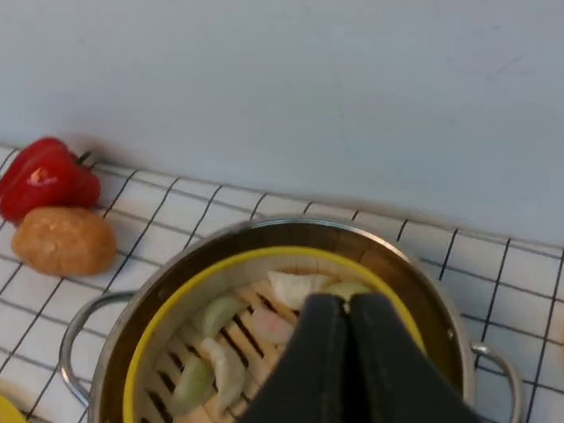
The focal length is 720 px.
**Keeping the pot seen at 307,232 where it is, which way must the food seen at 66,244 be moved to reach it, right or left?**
right

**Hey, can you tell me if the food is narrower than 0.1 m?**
yes

